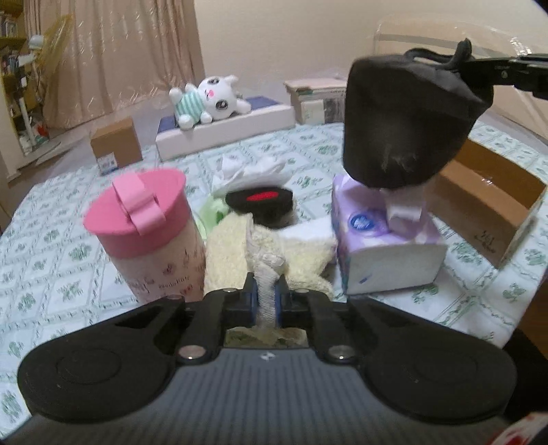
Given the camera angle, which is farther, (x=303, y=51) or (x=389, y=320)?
(x=303, y=51)

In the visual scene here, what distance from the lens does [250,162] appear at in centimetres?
50.7

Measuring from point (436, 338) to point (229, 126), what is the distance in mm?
607

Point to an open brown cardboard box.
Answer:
(486, 199)

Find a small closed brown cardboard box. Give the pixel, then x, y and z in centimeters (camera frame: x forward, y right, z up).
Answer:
(116, 145), at (55.6, -38.5, 18.1)

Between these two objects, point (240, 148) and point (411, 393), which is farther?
point (240, 148)

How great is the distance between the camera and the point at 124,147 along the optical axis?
1.863 feet

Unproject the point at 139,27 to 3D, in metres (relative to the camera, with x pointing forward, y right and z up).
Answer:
(1.441, -1.029, 1.529)

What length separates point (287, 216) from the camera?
1.141 ft

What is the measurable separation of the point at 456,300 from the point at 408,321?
0.207 m

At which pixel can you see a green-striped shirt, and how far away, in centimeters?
[190, 106], 55.4 centimeters

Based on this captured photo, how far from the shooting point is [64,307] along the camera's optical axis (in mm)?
241

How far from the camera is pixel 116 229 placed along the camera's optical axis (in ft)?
0.487

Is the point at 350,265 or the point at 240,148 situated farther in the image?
the point at 240,148

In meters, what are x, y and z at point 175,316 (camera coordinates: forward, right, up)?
(0.081, -0.032, -0.035)

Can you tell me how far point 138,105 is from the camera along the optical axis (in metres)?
1.656

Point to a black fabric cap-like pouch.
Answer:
(408, 120)

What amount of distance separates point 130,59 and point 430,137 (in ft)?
7.322

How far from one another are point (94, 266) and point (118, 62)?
2.035 meters

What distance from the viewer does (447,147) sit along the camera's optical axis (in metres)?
0.141

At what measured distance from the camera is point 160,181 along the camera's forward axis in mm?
191
